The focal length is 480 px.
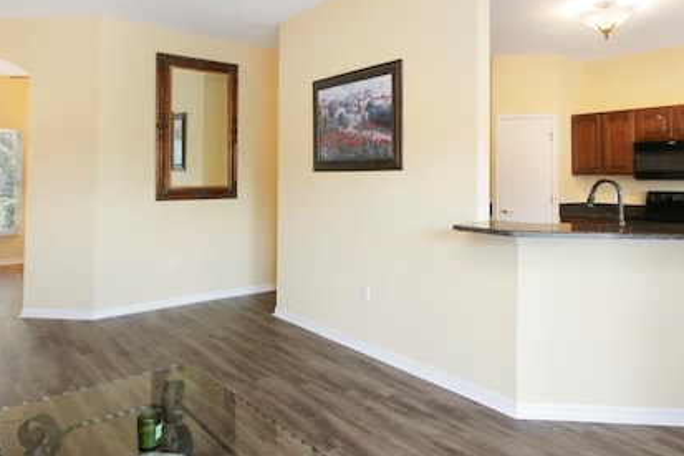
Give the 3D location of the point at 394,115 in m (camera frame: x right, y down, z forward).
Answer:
(0.37, -0.78, 3.27)

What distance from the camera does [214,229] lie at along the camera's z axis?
518cm

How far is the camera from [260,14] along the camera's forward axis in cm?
417

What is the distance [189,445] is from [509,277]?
1.77 meters

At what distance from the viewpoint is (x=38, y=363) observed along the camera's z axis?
3.48m

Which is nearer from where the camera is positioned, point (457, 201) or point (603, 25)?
point (457, 201)

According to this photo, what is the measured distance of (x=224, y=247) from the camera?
207 inches

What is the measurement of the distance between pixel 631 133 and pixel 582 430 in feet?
12.6

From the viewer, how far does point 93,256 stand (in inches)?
177

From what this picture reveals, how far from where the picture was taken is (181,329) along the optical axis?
422 cm

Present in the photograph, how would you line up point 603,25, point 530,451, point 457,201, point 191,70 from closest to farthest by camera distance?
point 530,451
point 457,201
point 603,25
point 191,70

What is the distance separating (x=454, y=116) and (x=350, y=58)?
1168 mm

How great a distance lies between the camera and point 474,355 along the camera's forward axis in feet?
9.49

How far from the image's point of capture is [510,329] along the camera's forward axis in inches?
106

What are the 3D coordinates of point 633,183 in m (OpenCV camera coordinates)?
(3.32, -0.52, 5.32)

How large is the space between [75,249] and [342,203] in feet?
8.26

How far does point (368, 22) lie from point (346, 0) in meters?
0.35

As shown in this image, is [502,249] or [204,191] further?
[204,191]

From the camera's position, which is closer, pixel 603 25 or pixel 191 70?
pixel 603 25

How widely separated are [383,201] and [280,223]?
142 cm

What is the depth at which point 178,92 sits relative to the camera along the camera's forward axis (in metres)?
4.90

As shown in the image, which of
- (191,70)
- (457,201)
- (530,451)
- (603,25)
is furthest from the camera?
(191,70)

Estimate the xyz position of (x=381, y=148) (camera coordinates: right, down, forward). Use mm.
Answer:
(290, -576, 3426)
